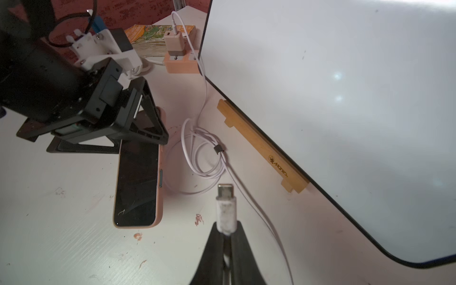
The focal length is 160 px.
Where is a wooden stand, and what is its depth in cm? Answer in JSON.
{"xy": [264, 148], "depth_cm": 24.6}
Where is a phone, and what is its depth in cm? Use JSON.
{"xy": [138, 182], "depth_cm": 21.1}
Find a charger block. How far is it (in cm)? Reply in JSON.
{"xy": [174, 42], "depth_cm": 38.3}
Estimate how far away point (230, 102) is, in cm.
30.2
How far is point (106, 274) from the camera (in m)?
0.222
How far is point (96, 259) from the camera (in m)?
0.231
